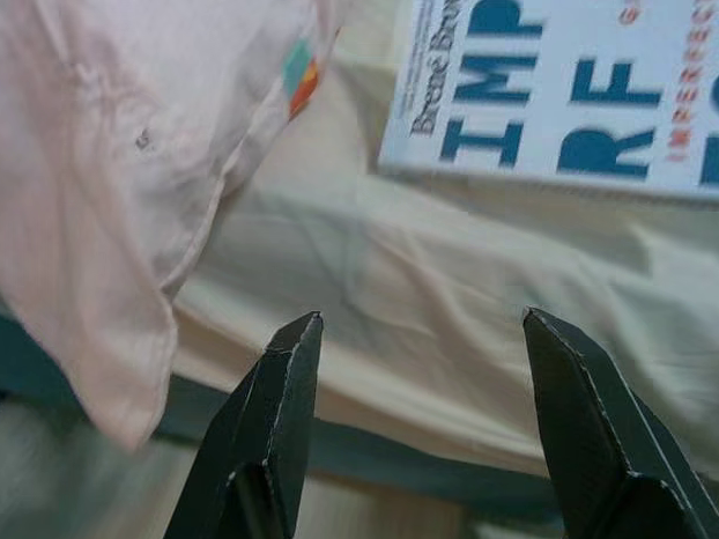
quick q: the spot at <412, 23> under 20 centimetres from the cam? no
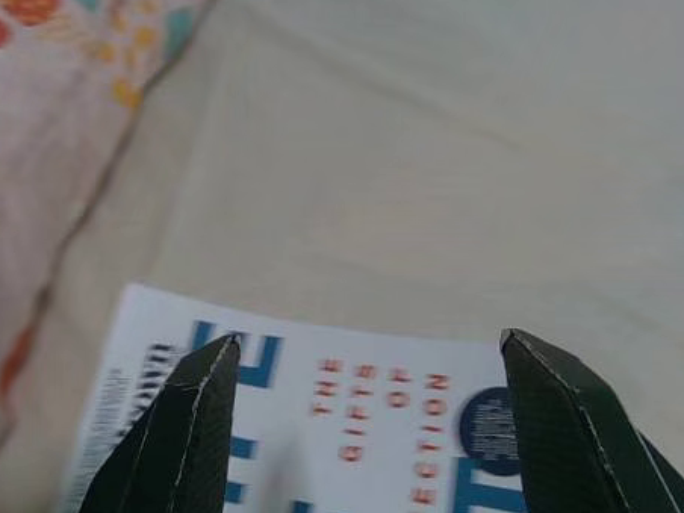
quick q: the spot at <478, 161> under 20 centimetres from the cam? no
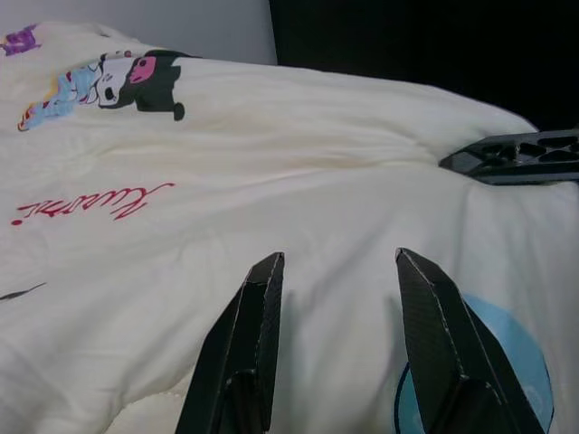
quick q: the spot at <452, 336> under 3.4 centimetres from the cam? no
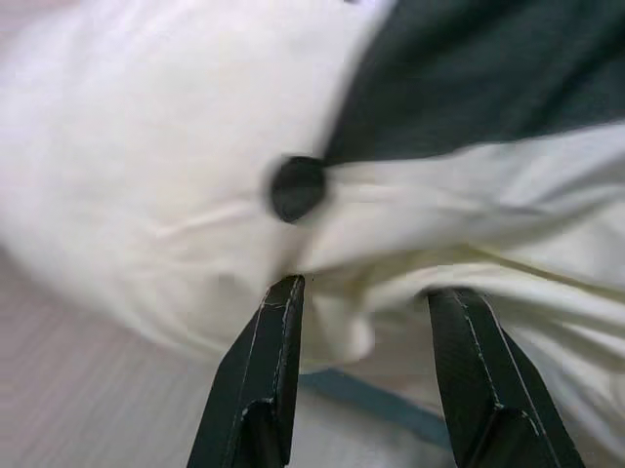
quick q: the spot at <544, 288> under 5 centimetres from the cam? no
